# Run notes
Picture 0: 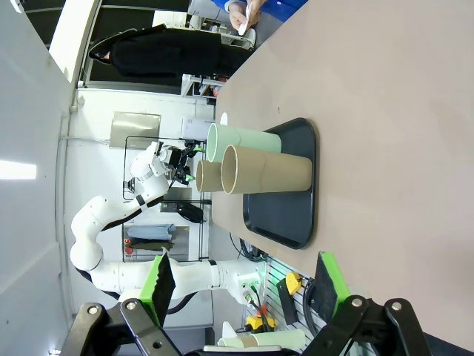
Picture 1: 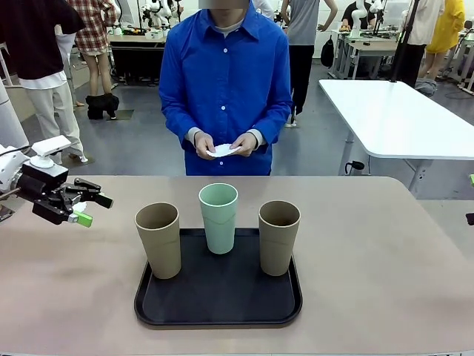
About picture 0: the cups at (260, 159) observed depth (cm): 44.1
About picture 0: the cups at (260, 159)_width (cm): 7.1
